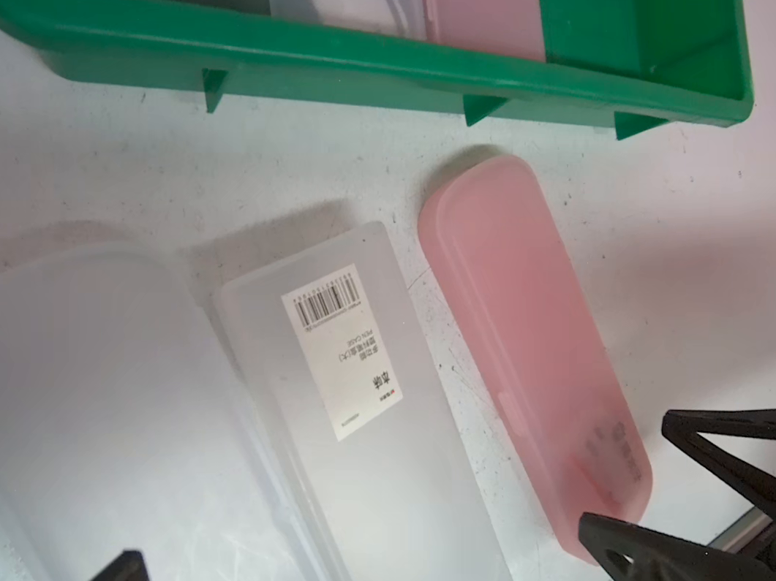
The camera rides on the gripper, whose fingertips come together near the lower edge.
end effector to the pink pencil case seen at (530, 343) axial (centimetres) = 15.1
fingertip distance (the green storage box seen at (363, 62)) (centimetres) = 13.5
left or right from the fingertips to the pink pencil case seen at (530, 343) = right
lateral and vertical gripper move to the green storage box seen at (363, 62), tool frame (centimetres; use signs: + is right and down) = -0.6, -8.2
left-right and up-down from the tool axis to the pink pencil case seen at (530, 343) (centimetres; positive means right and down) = 7.5, 4.1
